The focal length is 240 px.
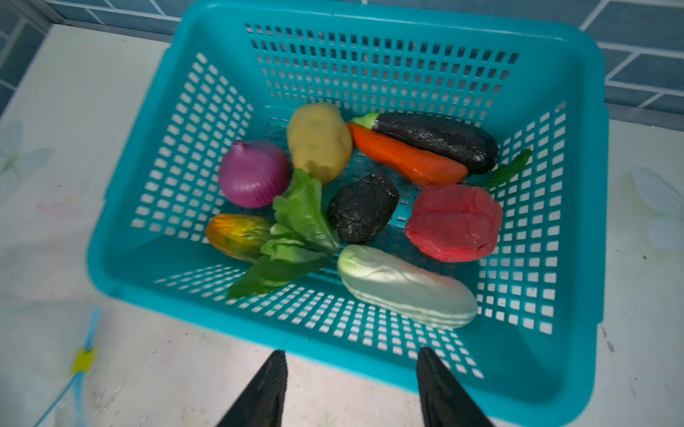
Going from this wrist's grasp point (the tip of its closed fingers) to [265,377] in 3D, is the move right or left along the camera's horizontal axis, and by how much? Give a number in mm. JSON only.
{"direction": "left", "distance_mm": 25}

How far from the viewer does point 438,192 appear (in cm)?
21.5

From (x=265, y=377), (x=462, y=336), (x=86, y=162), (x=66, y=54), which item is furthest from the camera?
(x=66, y=54)

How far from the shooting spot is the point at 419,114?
0.864 feet

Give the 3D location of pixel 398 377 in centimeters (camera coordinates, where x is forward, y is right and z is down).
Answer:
(15.1, 3.1, 9.0)

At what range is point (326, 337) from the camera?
0.16m

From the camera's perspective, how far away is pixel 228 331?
0.16m

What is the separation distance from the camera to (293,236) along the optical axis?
224mm

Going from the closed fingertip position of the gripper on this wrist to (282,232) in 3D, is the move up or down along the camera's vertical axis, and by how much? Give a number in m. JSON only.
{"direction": "up", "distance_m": 0.042}

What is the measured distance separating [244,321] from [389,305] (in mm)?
118

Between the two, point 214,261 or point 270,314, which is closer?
point 270,314

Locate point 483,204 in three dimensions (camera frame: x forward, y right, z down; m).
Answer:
(0.194, 0.108, -0.014)

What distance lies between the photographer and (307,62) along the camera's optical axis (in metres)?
0.26

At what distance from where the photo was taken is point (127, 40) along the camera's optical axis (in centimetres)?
37.2

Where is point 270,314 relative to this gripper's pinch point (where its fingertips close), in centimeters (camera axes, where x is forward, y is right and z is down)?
(8.4, -5.6, 1.3)

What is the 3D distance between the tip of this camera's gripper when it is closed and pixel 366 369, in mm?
70

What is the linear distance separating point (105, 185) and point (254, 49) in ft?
0.89

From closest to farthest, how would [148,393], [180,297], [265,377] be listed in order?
[265,377] < [180,297] < [148,393]

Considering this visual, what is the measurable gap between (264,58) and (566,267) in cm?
31.8

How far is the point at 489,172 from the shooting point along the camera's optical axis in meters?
0.26

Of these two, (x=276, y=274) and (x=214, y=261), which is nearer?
(x=276, y=274)

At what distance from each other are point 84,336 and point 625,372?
575 millimetres

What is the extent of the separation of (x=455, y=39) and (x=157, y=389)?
436 mm

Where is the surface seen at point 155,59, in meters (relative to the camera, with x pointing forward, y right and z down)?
(0.360, -0.287, -0.230)

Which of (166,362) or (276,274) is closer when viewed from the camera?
(276,274)

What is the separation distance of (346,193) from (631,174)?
311 millimetres

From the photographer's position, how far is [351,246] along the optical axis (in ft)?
0.74
